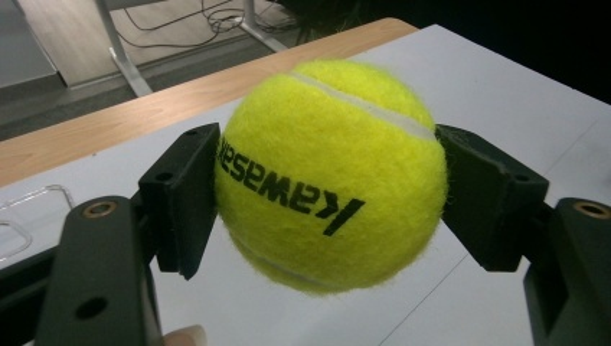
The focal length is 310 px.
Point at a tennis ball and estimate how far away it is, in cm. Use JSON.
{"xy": [332, 183], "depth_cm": 7.9}
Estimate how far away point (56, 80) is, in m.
1.465
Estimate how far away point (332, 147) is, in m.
0.079
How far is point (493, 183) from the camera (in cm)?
8.0
